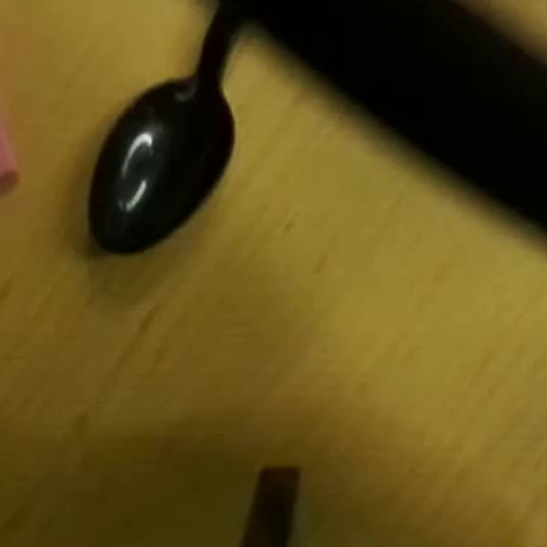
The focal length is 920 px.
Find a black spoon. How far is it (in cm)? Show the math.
Pixel: (169, 141)
Opposite edges: (135, 99), (222, 177)
Apparent size = sqrt((222 - 135)^2 + (177 - 99)^2) = 117 px
Physical size: about 3.4 cm
Depth = focal length * physical size / apparent size = 920 * 3.4 / 117 = 26.7 cm
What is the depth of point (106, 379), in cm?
28.3
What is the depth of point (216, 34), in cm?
27.3
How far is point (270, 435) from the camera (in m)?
0.28
